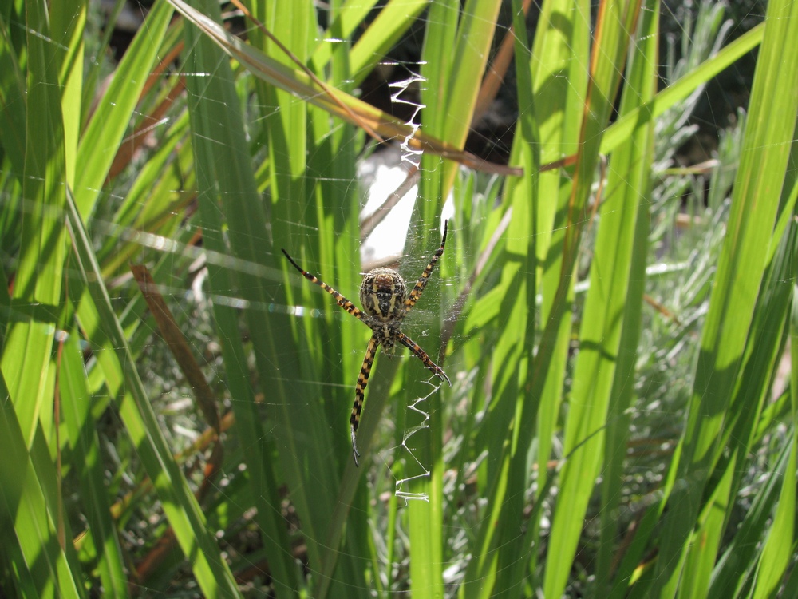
1. What width must the gripper clear to close on the spider at column 381, row 323, in millimeters?
47 millimetres
2. Please report the distance between the lens and the spider at column 381, row 323. Give it in millimeters.
161 millimetres
